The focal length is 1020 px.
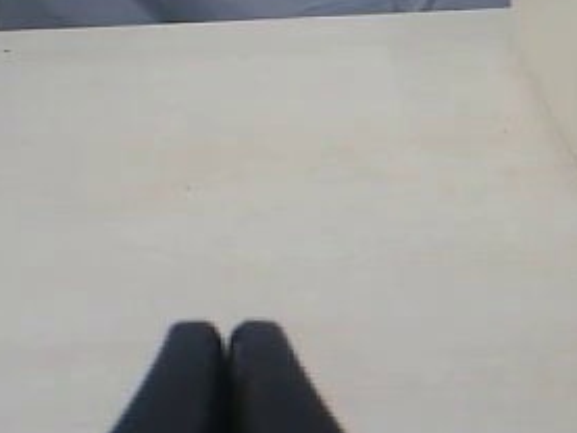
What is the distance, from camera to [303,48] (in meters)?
0.642

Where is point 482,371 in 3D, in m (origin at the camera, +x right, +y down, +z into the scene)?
(0.072, 0.058, 0.401)

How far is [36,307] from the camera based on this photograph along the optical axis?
43.8cm

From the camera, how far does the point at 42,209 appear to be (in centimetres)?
50.1

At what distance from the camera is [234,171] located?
52.2cm

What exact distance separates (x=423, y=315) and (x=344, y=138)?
147 mm

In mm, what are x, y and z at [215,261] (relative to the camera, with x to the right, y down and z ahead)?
(-33, 20, 462)

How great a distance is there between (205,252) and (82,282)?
0.057 m

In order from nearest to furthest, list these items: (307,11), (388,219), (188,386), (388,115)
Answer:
(188,386) < (388,219) < (388,115) < (307,11)

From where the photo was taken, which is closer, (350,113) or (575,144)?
(575,144)

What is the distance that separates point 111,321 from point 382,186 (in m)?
0.154

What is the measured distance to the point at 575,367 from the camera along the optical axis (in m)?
0.402

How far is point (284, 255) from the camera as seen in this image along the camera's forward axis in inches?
18.26

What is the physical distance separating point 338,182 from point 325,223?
3.7cm

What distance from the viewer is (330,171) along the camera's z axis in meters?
0.519

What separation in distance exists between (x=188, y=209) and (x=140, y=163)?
5.2cm

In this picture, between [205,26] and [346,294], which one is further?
[205,26]

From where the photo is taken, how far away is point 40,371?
406 millimetres

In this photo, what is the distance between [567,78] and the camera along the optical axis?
505 millimetres

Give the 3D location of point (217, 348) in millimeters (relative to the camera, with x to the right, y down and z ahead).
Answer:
(-7, 14, 109)

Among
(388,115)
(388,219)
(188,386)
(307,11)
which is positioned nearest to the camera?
(188,386)

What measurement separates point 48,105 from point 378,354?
10.97 inches

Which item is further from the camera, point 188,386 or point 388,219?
point 388,219
